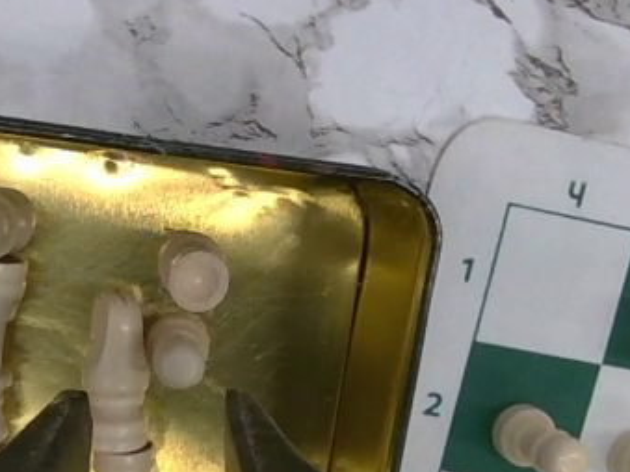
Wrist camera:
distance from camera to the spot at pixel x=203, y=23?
20.4 centimetres
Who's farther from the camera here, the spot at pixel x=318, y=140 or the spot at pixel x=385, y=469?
the spot at pixel x=318, y=140
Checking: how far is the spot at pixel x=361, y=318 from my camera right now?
20.9 centimetres
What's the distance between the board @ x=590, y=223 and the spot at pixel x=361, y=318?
6.8 centimetres
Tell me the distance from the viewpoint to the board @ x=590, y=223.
22.7 centimetres
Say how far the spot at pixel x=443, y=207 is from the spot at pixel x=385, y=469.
7.8 centimetres
